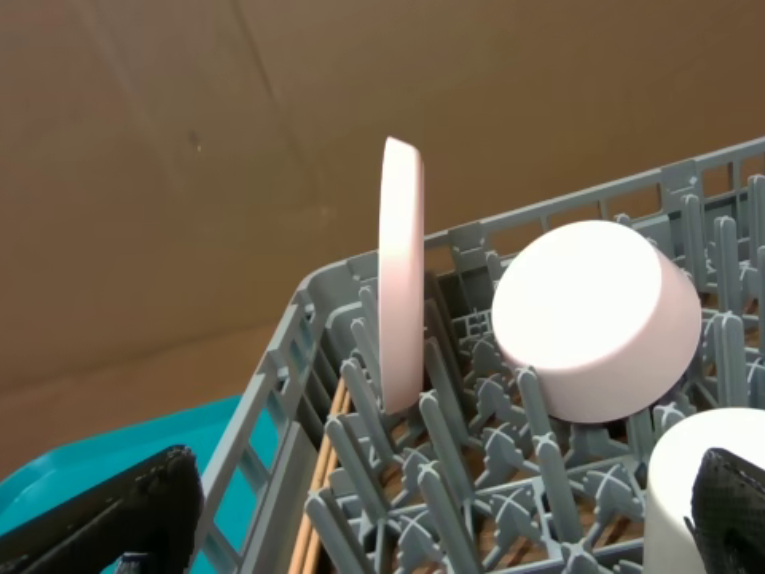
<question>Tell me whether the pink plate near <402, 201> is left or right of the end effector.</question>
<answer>left</answer>
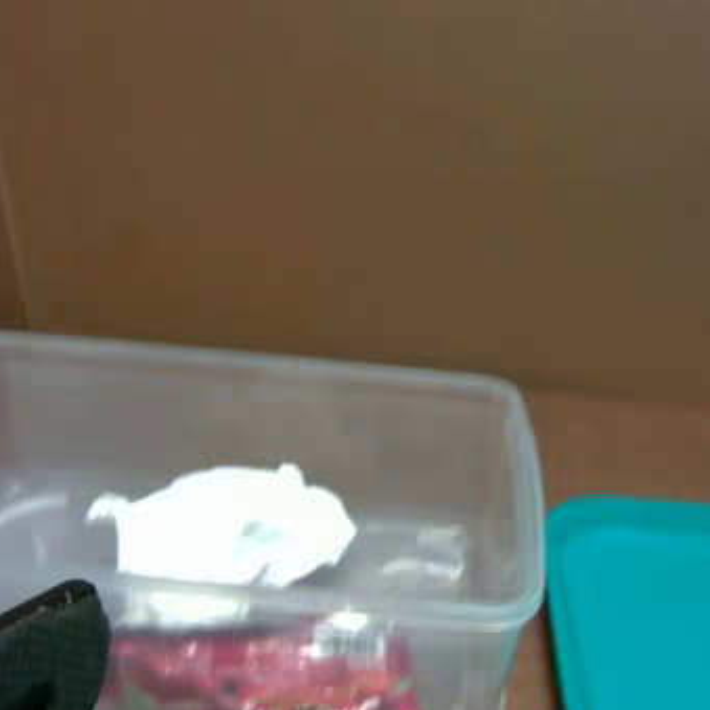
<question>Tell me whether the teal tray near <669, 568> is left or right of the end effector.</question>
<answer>right</answer>
